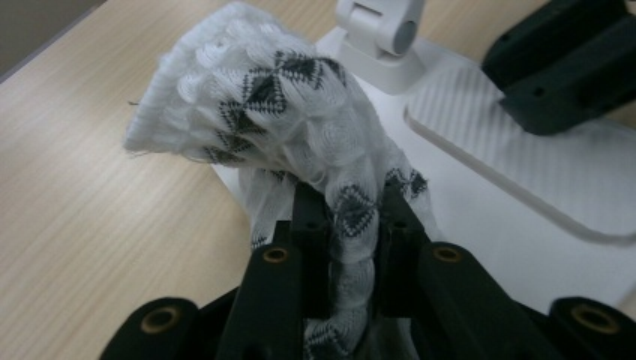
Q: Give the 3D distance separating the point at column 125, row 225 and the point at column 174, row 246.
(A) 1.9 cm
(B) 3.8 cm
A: (B) 3.8 cm
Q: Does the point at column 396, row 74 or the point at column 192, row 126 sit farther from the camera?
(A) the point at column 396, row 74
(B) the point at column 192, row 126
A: (A) the point at column 396, row 74
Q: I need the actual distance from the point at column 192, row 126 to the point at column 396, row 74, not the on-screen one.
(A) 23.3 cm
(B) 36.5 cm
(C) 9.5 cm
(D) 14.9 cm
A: (C) 9.5 cm
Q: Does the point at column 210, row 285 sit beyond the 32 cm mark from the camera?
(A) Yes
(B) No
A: (B) No
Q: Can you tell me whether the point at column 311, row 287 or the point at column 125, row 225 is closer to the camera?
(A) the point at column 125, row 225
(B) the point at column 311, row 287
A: (B) the point at column 311, row 287
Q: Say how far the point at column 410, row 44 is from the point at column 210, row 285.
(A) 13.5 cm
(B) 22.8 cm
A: (A) 13.5 cm
